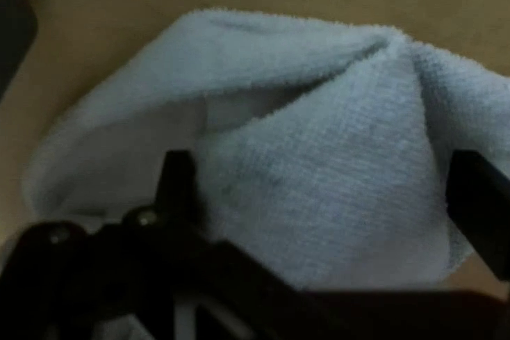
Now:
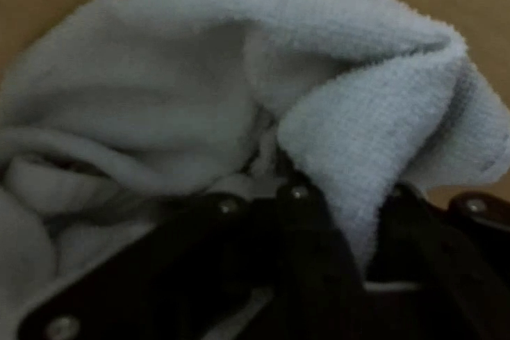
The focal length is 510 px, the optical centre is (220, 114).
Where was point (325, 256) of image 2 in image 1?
on the gripper
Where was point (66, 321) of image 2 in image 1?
on the gripper
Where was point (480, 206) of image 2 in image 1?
on the gripper
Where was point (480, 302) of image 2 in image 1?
on the gripper
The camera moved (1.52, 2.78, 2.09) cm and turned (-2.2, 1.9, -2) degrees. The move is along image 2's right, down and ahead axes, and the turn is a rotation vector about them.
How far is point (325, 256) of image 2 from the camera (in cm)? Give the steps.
In image 1: it moves with the camera, so can't triangulate
Estimated depth ~ 9.6 cm
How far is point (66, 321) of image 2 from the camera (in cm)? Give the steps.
In image 1: it moves with the camera, so can't triangulate
Estimated depth ~ 8.4 cm
